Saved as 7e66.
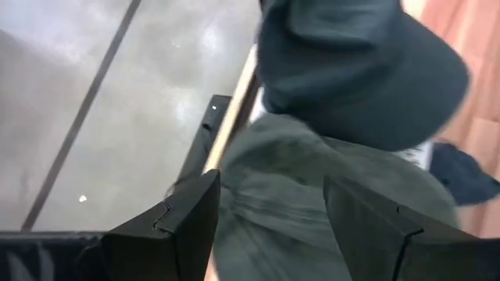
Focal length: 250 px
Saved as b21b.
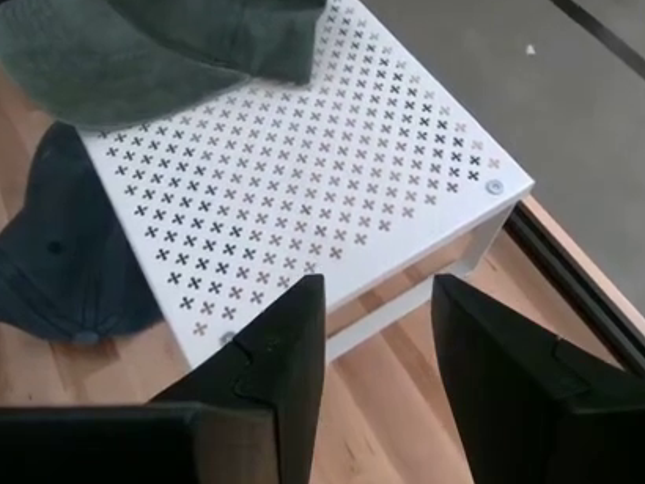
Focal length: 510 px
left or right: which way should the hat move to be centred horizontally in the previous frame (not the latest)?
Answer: Left.
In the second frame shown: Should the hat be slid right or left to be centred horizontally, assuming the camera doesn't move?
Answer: Right.
